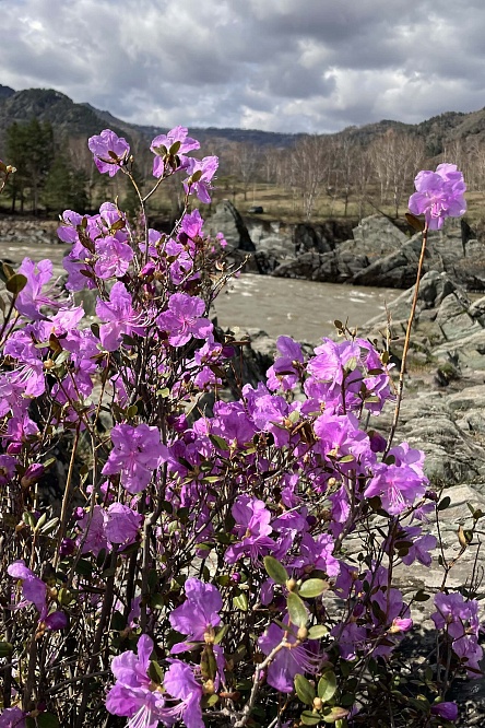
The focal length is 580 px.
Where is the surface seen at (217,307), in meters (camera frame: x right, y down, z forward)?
(-0.86, -1.96, 20.05)

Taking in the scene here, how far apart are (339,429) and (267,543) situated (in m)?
0.28

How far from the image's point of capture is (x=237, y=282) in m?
27.1

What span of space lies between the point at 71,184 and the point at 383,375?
163ft

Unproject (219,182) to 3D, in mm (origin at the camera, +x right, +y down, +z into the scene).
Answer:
(-2764, -21409, 67812)

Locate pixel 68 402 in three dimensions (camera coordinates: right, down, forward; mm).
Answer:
(-430, 96, 1421)

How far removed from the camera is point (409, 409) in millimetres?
5867

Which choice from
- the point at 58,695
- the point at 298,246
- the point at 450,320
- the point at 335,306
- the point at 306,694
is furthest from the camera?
the point at 298,246

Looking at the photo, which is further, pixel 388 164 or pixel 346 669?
pixel 388 164

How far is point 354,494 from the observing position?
3.93ft

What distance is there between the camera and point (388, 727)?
4.92 feet

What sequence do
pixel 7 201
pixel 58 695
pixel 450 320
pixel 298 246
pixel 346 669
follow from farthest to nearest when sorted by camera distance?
1. pixel 7 201
2. pixel 298 246
3. pixel 450 320
4. pixel 58 695
5. pixel 346 669

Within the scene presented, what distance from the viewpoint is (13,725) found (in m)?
1.13

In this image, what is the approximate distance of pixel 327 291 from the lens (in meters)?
28.1

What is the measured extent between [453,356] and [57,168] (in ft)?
144

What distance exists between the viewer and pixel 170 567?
53.6 inches

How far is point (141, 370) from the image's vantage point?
146cm

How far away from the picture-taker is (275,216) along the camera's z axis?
164ft

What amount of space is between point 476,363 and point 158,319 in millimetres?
9624

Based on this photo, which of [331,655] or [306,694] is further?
[331,655]

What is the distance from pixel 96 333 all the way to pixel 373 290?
2945 centimetres

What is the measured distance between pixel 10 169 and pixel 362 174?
59.7m

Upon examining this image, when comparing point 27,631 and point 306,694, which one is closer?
point 306,694
